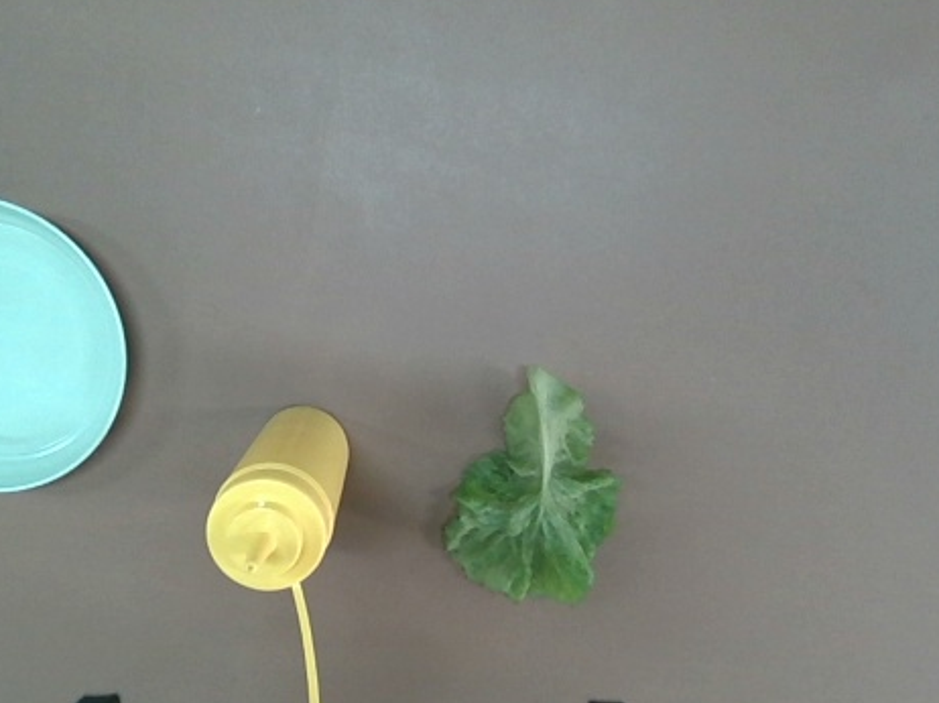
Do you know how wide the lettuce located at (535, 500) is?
111 mm
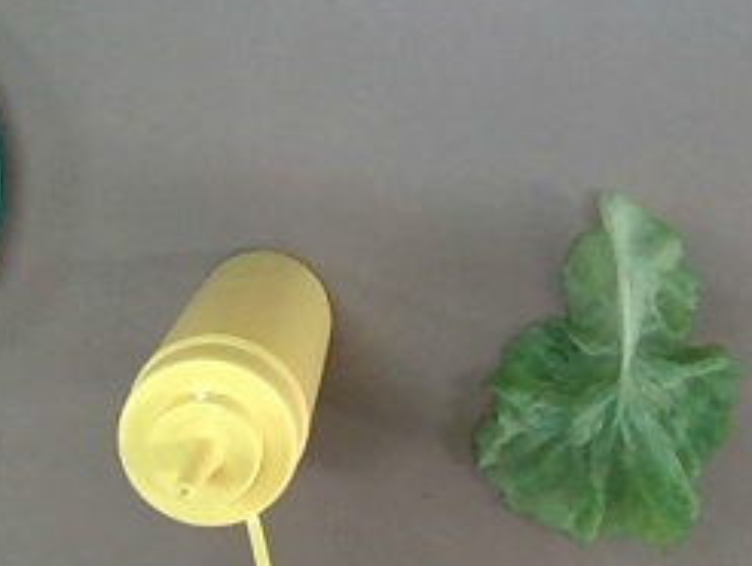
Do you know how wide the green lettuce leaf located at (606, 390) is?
111 mm
